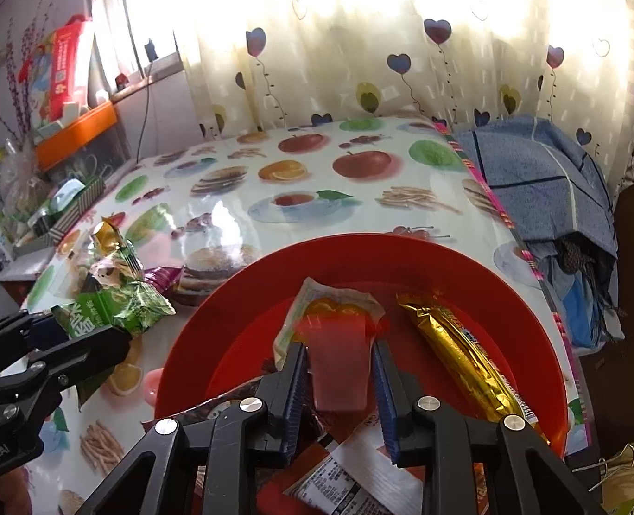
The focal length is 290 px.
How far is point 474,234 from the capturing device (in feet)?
0.81

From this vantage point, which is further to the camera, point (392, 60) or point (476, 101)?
point (476, 101)

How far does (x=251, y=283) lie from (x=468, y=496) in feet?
0.56

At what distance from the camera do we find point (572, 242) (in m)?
0.34

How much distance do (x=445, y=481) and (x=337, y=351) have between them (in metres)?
0.07

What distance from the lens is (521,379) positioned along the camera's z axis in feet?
0.43

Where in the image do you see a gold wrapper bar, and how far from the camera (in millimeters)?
[467,359], 136 millimeters

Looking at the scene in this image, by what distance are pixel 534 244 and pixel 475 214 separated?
0.802 feet

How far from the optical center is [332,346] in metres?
0.11

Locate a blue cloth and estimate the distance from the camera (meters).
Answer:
(542,178), 0.372 meters

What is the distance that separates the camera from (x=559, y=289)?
0.37 meters

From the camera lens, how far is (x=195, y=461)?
61 millimetres

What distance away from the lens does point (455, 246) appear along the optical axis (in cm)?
24.2

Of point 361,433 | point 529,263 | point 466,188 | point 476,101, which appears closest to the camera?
point 361,433

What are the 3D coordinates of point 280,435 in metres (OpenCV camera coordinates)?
(-0.011, 0.049, 0.068)

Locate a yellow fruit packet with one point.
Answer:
(334, 306)

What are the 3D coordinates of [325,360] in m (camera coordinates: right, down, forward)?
(0.003, 0.043, 0.115)

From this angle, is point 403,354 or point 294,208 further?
point 294,208

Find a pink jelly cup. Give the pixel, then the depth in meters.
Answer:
(338,362), 0.114 meters

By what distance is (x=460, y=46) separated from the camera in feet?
1.38

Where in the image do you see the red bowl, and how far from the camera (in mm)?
[385,257], 196 mm

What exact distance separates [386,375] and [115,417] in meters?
0.23
